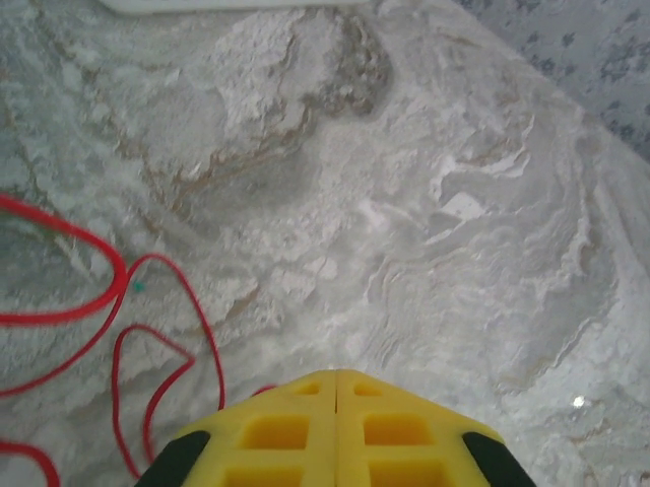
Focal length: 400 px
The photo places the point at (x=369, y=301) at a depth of 192 millimeters.
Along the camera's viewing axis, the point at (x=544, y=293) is 243 millimeters out.
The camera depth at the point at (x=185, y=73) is 210 millimeters.
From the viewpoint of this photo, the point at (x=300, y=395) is 77 millimeters away.
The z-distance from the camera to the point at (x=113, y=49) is 199 millimeters.
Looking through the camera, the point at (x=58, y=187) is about 159 millimeters away.
